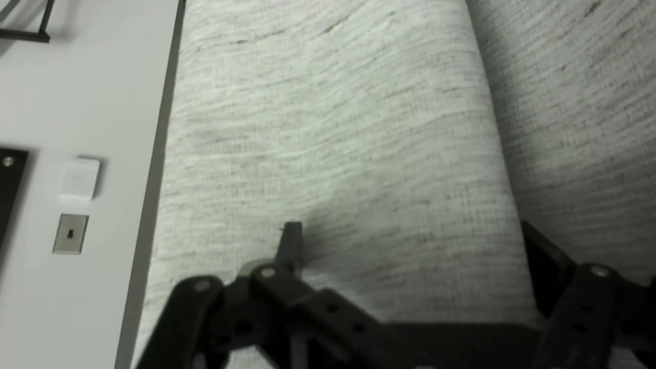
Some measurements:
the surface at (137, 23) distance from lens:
139.7 centimetres.
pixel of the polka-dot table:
Not in frame.
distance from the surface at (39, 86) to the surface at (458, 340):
146.6 centimetres.
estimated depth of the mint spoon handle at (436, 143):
No mint spoon handle in this image.
